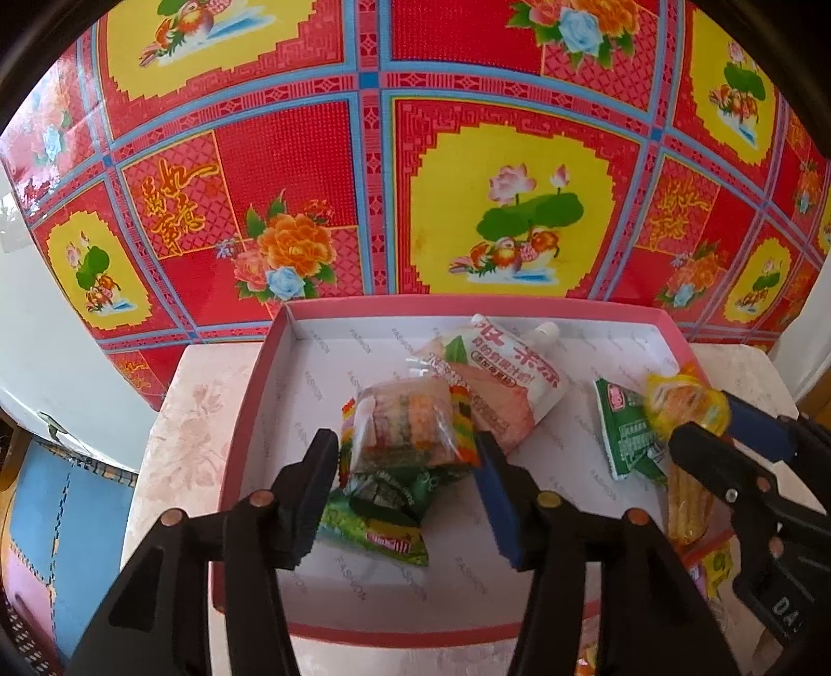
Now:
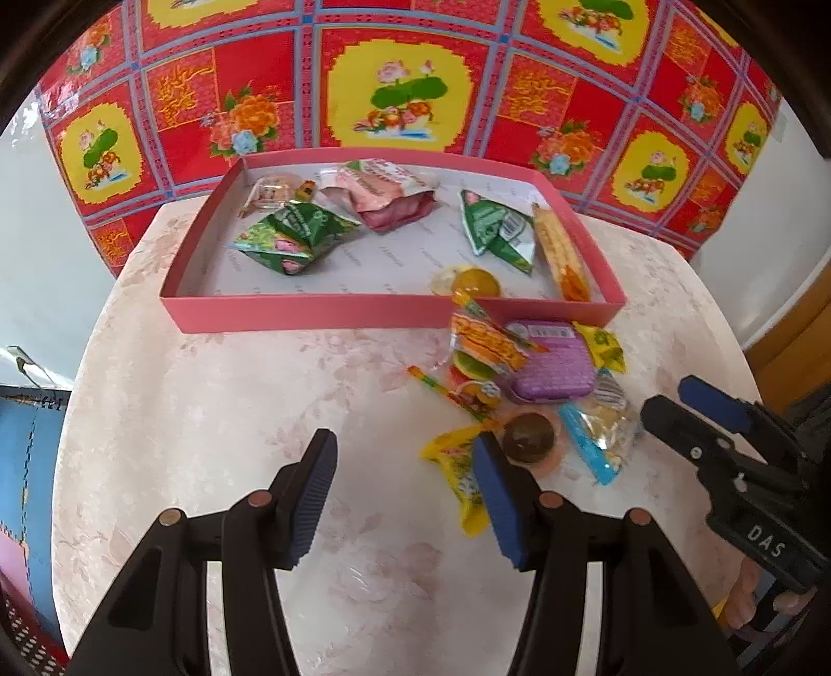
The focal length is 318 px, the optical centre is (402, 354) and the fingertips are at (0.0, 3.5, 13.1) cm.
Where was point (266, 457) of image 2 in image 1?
out of view
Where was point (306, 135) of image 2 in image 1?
[379, 277]
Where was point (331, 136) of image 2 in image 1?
[416, 279]
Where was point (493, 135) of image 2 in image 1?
[625, 271]
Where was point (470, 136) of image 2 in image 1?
[599, 275]
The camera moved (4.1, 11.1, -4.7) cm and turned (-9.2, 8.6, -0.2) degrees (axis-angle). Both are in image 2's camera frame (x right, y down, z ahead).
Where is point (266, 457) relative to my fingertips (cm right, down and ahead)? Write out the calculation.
In image 1: out of view, so can't triangulate
Depth by eye ≈ 12.8 cm
Right of the camera ≈ -6.1 cm
Down from the camera ≈ 4.6 cm
Offset = (right, down, depth) - fingertips = (-6.1, 4.6, 12.8) - (0.0, 3.5, 13.1) = (-6.1, 1.1, -0.3) cm
Would closing now pinch that exact spot? no
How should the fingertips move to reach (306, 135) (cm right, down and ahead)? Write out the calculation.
In image 1: (379, 277)
Lens distortion: too large to triangulate
Depth by eye ≈ 20.9 cm
Right of the camera ≈ -7.9 cm
Down from the camera ≈ -18.1 cm
Offset = (right, down, depth) - fingertips = (-7.9, -18.1, 20.9) - (0.0, 3.5, 13.1) = (-7.9, -21.6, 7.8) cm
Would closing now pinch that exact spot? no
